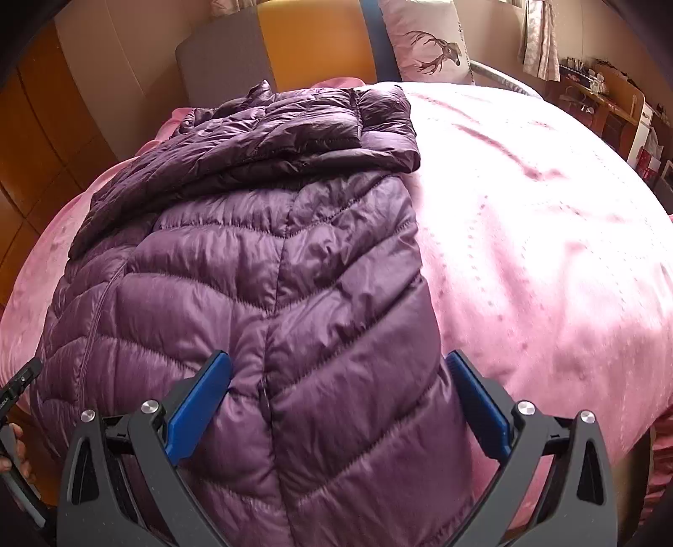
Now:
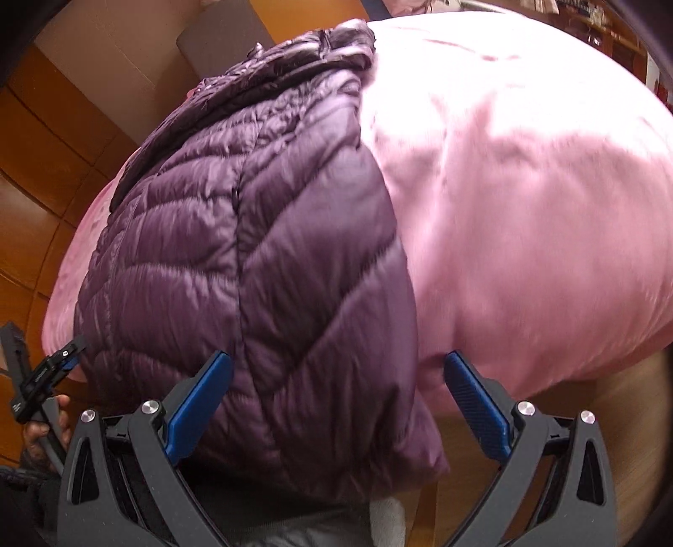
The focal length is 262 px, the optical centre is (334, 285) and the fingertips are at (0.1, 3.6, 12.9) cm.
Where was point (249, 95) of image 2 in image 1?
[257, 171]
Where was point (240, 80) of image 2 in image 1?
[247, 144]
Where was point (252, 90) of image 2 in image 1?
[261, 164]
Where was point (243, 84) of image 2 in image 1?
[251, 151]
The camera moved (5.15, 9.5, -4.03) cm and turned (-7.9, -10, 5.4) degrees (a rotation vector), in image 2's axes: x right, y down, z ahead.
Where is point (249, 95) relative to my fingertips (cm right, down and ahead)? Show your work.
Match in image 1: (257, 171)
Lens distortion: too large to triangulate
Depth by eye: about 18.2 cm
Right of the camera: about -7.7 cm
Down from the camera: about -17.3 cm
Offset = (right, down, depth) - fingertips = (-7.7, -17.3, 18.2) - (0.1, 3.6, 12.9) = (-7.8, -20.9, 5.3) cm
Would the fingertips close on that exact spot? no
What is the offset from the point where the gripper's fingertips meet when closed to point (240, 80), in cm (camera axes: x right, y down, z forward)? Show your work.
Match in image 1: (247, 144)
Lens distortion: too large to triangulate
Depth by eye: about 17.6 cm
Right of the camera: about -8.8 cm
Down from the camera: about -19.1 cm
Offset = (right, down, depth) - fingertips = (-8.8, -19.1, 17.6) - (0.1, 3.6, 12.9) = (-8.9, -22.7, 4.7) cm
Would the fingertips close on that exact spot? no
